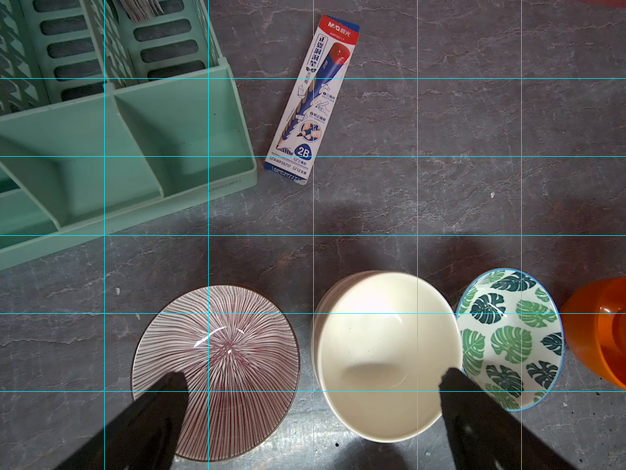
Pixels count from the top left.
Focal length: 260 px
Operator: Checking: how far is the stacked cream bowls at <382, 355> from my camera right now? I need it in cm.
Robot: 24.6 cm, roughly.
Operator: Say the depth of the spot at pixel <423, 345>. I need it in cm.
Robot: Estimated at 23.2 cm.
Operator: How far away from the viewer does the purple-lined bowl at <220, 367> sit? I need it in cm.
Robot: I'd estimate 22.7 cm.
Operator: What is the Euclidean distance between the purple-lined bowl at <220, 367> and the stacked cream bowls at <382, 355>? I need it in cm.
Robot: ~14.6 cm
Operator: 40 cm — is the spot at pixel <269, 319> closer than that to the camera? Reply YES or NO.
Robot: YES
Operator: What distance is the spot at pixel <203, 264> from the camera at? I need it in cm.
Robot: It's roughly 26.1 cm from the lens.
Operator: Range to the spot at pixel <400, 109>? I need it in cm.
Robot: I'd estimate 32.1 cm.
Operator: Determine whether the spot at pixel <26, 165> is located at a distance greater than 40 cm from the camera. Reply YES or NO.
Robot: NO
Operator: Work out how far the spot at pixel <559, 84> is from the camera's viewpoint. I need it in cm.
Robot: 36.9 cm.
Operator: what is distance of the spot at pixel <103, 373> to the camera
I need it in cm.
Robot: That's 23.6 cm.
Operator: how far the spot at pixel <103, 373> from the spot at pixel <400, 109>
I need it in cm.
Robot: Approximately 40.0 cm.
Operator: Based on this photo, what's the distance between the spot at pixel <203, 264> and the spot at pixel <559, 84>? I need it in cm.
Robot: 51.8 cm
